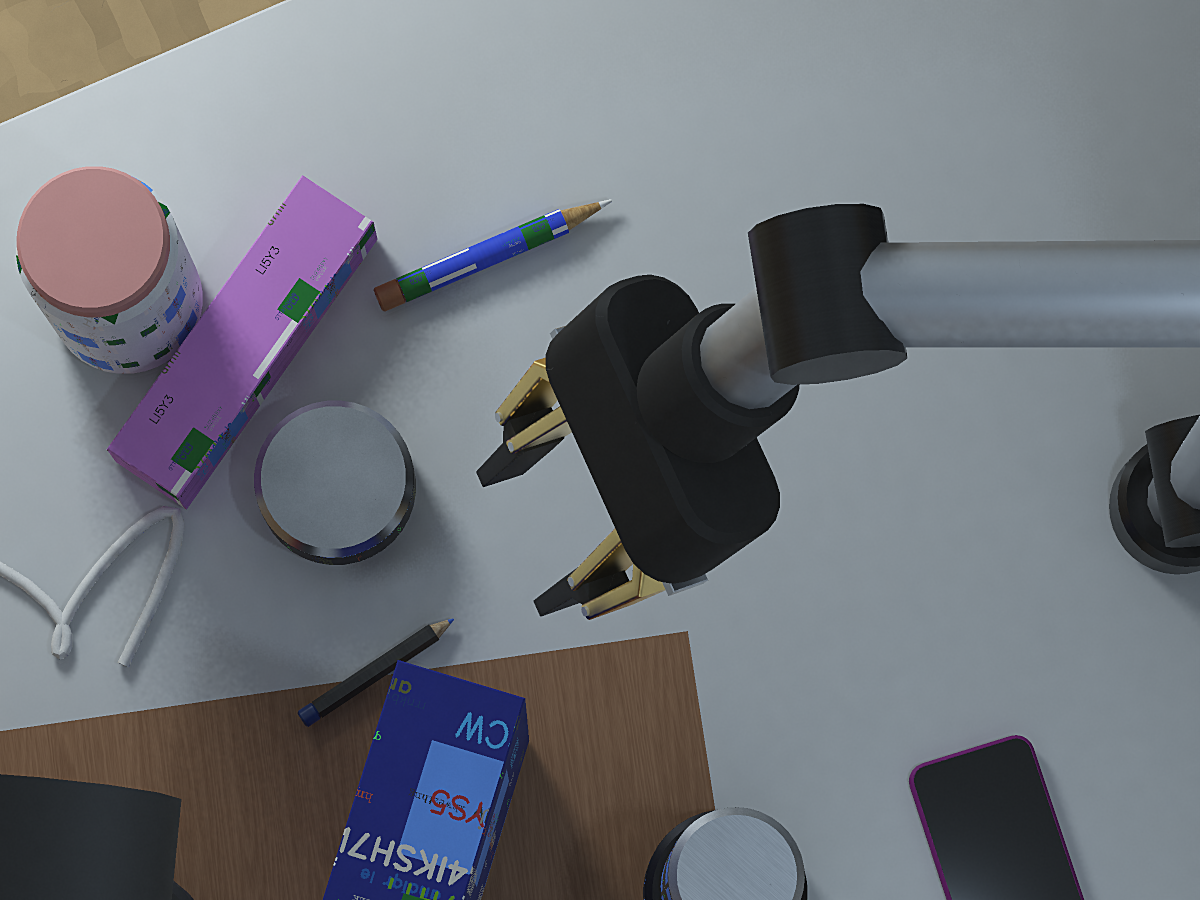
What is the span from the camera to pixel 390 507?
169.7 centimetres

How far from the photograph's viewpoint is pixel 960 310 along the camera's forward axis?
1242 mm

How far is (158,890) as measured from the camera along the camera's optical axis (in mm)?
1038

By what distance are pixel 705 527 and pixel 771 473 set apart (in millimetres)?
45

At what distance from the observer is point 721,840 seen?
1.545m

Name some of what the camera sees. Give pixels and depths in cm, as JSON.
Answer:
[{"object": "jar", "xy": [108, 269], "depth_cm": 161.2}]

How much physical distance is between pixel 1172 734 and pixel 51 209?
25.66 inches

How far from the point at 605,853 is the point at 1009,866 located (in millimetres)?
214

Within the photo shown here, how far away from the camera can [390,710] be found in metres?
1.505

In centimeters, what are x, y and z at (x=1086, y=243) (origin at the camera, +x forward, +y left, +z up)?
(124.2, -18.9, 8.0)

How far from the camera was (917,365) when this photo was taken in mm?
1751

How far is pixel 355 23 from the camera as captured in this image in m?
1.783

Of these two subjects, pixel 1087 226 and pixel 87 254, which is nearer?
pixel 87 254

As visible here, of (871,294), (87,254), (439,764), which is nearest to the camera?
(871,294)

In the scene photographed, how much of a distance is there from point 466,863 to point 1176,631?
45.0 cm

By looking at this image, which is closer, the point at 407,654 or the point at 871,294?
the point at 871,294

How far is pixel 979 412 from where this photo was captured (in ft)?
5.730

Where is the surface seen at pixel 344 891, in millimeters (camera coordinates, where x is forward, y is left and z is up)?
(1489, 119, -205)
